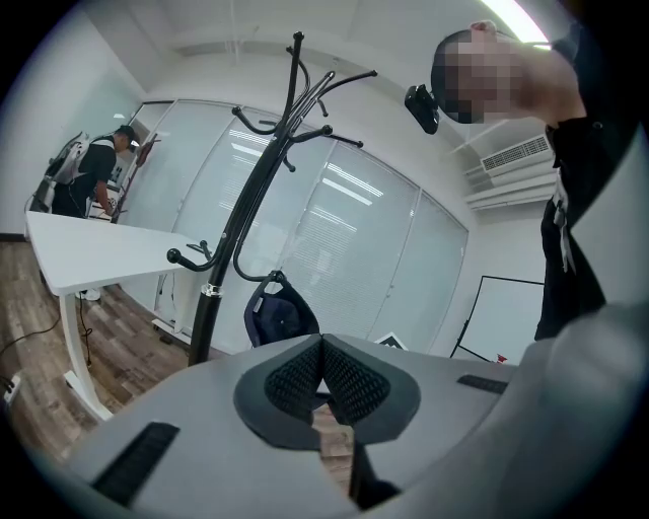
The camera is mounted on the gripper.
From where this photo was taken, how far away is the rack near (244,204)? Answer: about 0.28 meters
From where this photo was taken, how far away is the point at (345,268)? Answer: about 1.34 meters
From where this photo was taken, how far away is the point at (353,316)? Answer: about 1.37 meters
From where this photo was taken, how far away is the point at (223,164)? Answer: about 1.11 meters
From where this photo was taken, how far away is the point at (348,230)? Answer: about 1.33 meters
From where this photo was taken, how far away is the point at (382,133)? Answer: about 1.34 meters
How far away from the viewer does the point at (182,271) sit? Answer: about 0.96 meters
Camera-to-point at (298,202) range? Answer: about 1.25 meters
